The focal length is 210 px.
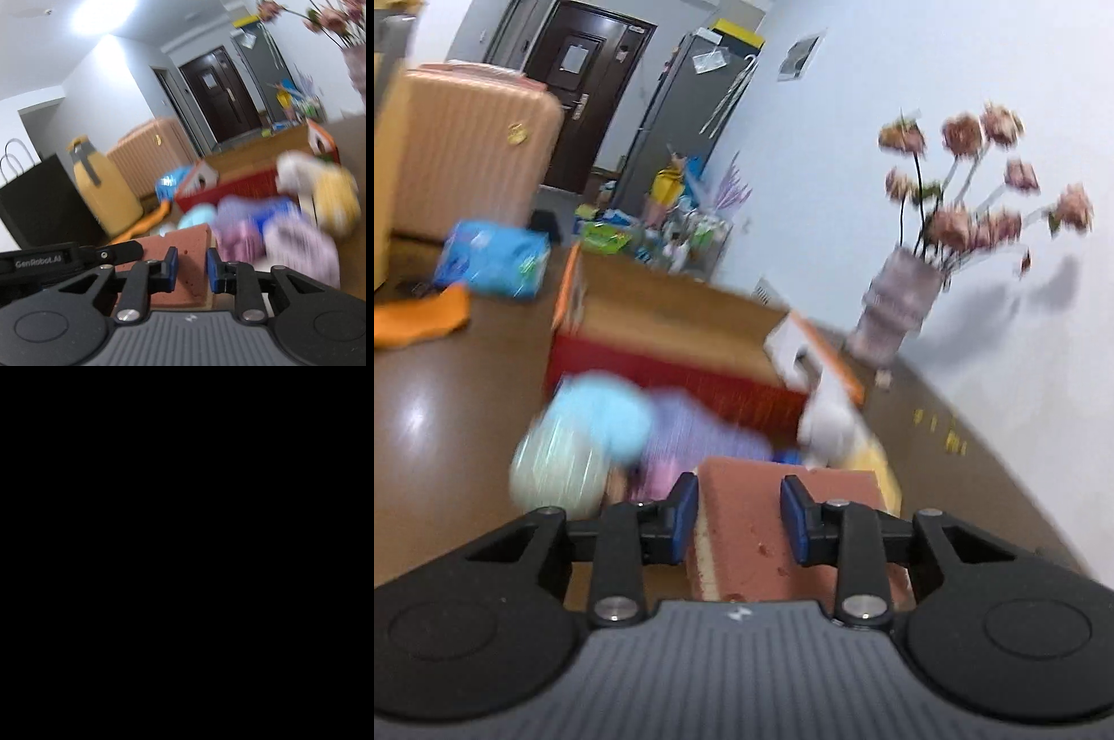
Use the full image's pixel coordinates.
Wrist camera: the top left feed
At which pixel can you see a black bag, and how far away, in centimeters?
[39, 202], 50.6 centimeters

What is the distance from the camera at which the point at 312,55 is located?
4.129 ft

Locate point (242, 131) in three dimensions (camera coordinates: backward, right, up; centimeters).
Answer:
(-463.7, 135.0, 118.9)

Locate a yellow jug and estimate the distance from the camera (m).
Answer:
(102, 190), 0.577 m

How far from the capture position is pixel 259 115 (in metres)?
4.348

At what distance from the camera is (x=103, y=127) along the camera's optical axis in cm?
315.4

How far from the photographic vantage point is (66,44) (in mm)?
2092

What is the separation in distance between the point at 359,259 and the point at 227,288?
188mm

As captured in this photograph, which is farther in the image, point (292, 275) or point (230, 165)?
point (230, 165)

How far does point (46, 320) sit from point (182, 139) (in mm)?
735

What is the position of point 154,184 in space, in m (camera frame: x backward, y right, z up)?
(-0.761, -0.101, -0.004)

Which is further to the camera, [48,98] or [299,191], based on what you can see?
[48,98]

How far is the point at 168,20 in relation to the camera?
9.495 ft

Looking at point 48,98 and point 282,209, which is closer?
point 282,209

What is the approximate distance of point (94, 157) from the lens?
583mm

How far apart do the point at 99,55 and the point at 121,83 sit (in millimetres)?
652

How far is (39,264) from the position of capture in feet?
0.556

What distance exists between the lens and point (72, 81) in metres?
2.970

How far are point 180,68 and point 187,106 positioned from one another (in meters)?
1.117
